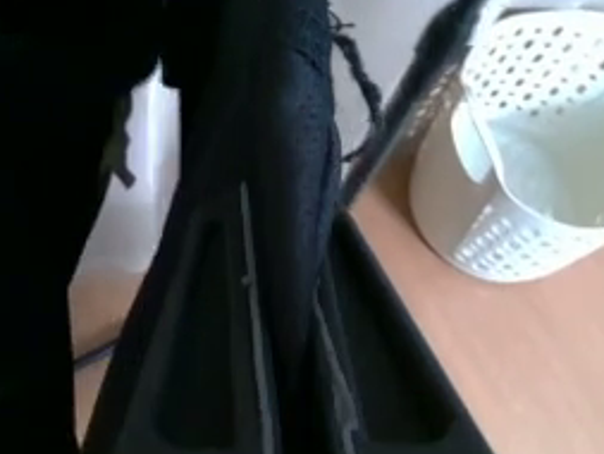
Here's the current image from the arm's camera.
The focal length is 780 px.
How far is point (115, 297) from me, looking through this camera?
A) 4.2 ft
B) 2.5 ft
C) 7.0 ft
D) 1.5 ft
A
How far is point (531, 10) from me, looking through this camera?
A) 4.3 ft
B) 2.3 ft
A
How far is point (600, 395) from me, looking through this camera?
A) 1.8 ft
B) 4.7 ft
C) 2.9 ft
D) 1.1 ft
B
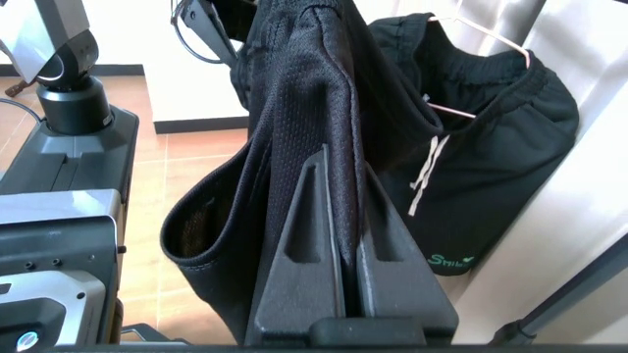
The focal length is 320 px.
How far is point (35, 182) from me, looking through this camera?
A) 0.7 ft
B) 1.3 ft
B
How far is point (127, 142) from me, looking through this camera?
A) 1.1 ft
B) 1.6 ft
B
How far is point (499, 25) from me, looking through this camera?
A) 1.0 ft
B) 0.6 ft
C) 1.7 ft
C
